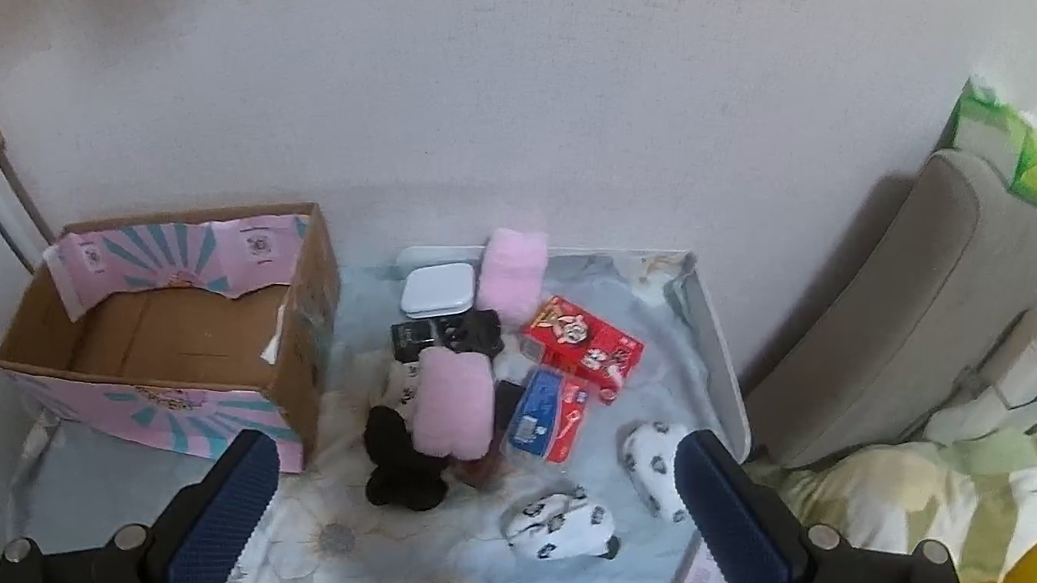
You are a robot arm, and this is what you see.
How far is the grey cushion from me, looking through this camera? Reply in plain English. It's about 365 mm away.
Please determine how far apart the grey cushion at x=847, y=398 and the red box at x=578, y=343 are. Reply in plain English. About 316 mm, straight-line.
